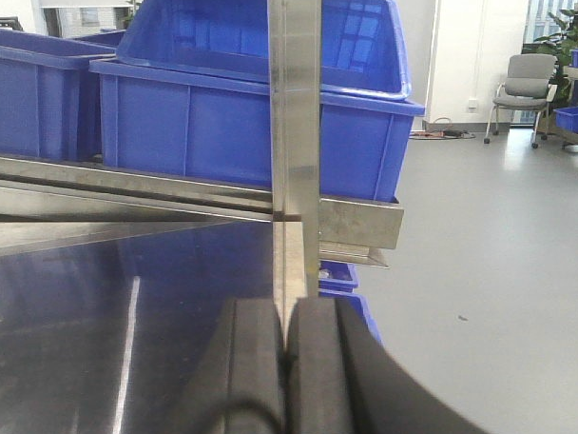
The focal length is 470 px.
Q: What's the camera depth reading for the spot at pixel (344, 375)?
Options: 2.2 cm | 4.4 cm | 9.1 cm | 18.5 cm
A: 9.1 cm
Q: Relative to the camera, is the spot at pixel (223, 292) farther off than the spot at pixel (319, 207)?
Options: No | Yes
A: No
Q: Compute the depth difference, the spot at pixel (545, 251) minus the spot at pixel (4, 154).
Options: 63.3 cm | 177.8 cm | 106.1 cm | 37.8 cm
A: 177.8 cm
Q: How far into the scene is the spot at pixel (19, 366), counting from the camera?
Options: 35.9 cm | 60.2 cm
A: 35.9 cm
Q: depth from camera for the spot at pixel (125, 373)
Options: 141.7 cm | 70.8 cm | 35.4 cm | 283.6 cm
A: 35.4 cm
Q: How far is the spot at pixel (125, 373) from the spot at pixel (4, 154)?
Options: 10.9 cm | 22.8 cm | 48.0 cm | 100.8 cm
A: 48.0 cm
